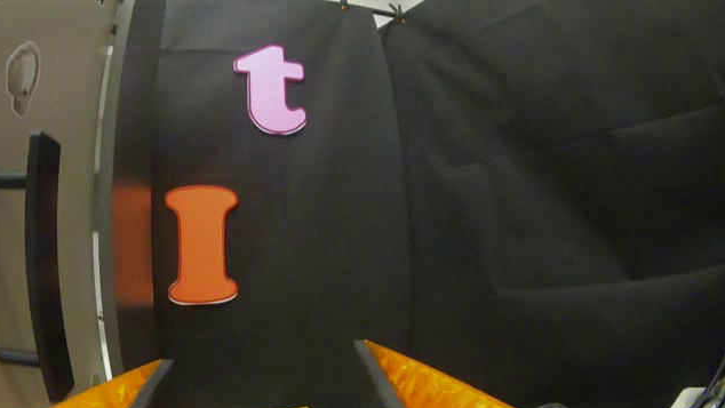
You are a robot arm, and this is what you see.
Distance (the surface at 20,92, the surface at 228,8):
87.3 cm
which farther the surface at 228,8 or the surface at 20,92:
the surface at 228,8
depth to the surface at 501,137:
80.2 cm
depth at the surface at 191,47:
73.6 cm
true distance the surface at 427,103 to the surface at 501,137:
25.8 cm
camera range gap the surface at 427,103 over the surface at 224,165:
22.1 cm
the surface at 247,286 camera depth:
75.9 cm
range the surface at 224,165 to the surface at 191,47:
35.2 cm
